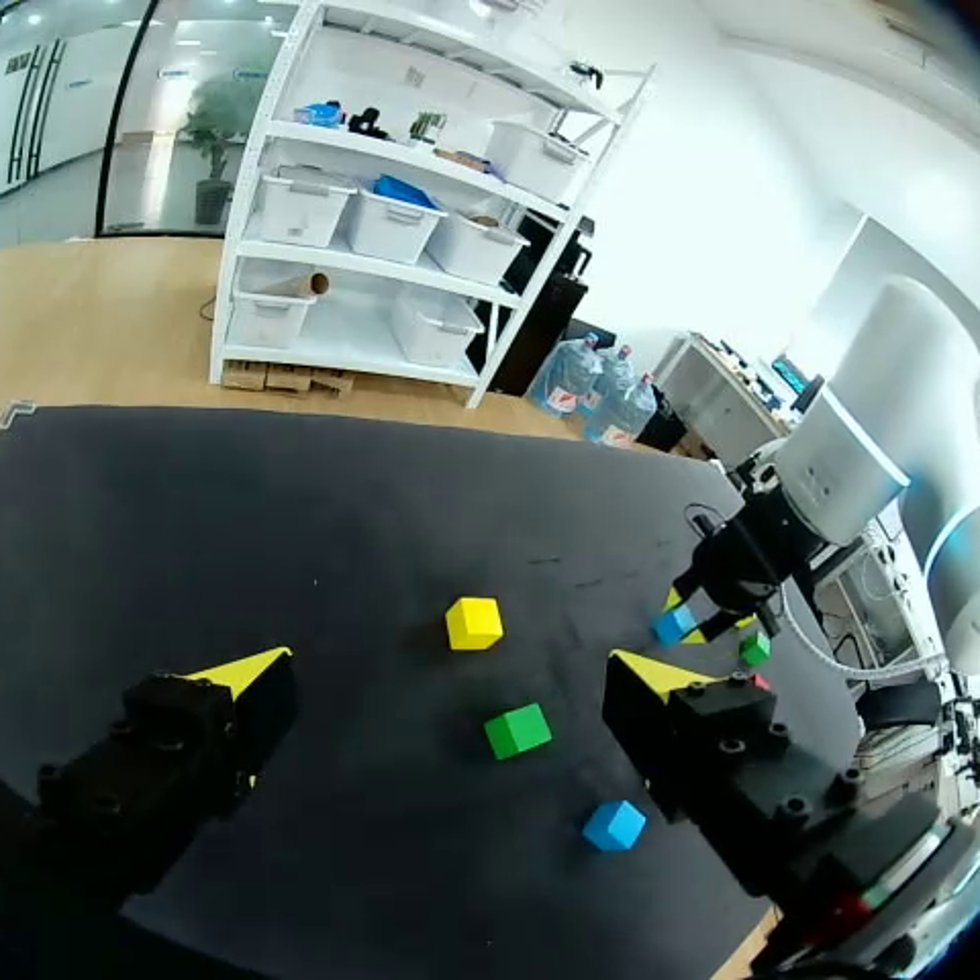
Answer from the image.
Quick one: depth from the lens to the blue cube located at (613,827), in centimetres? 22.1cm.
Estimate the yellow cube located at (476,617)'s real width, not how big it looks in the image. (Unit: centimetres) 4.0cm.
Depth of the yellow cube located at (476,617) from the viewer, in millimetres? 301mm.
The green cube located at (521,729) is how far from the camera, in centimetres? 25.4cm.
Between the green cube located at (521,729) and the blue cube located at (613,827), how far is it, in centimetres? 10.9cm.
